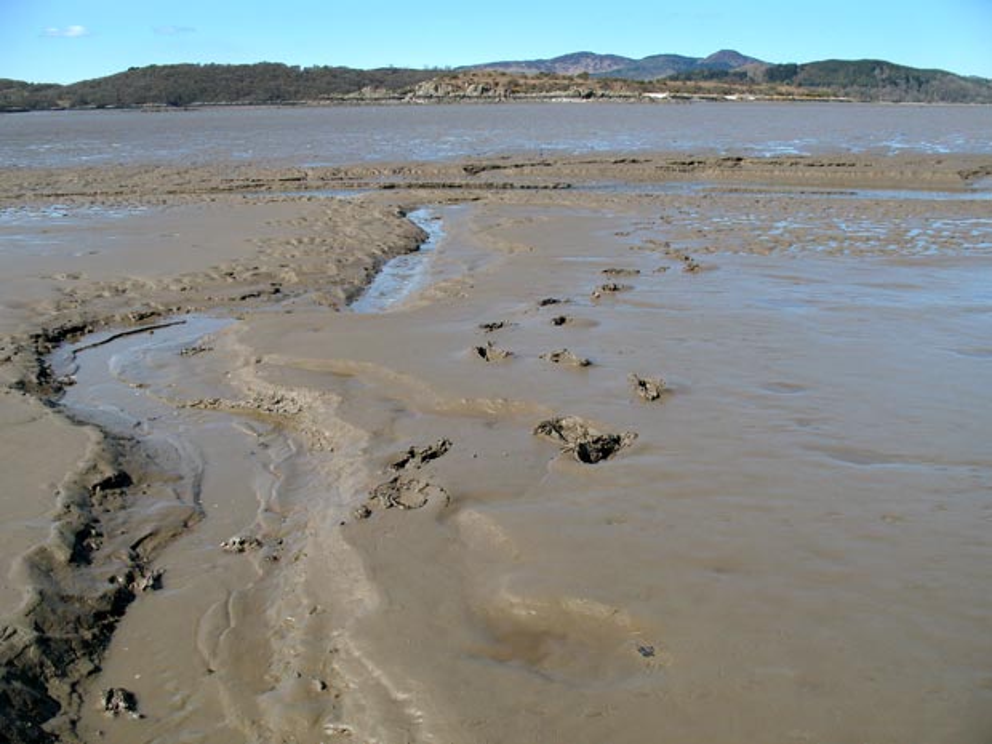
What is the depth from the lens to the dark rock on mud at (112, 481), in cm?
472.3
